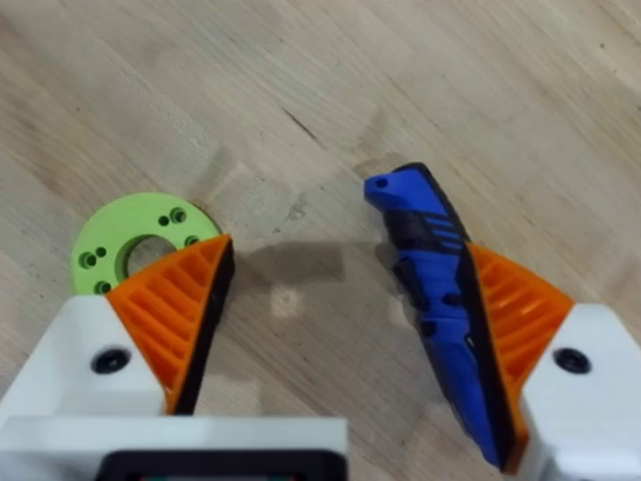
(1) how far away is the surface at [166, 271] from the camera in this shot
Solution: Approximately 13.1 cm.
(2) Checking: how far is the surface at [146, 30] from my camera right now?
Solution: Approximately 32.0 cm.
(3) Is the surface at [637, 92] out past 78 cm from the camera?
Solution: No.
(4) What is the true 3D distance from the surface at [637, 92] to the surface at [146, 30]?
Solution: Approximately 34.4 cm.
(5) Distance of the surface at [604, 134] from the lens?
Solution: Approximately 34.1 cm.
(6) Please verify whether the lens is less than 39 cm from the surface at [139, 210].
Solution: Yes.
